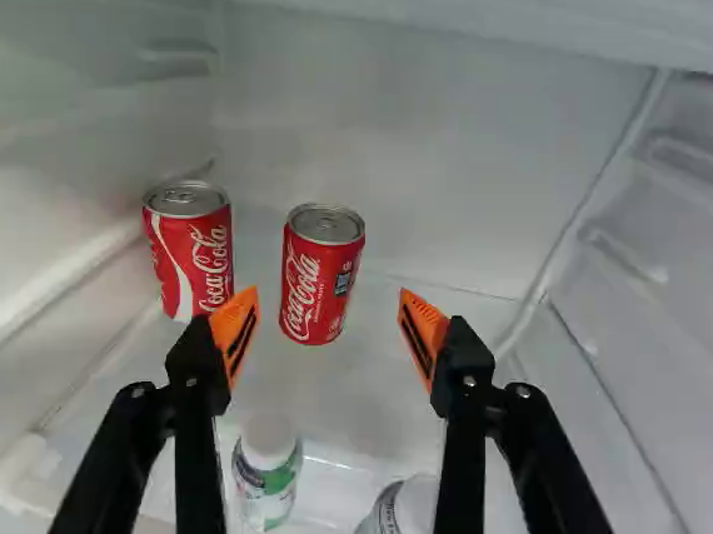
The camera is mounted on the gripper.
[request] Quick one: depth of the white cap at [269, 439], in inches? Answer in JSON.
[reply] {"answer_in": 8}
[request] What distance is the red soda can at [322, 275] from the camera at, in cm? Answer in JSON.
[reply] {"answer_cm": 21}
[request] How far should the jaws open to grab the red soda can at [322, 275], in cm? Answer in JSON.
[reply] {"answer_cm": 5}
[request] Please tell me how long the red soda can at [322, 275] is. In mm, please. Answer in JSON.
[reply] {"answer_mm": 114}
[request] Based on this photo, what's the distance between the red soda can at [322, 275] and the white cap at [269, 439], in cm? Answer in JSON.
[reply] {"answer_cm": 13}
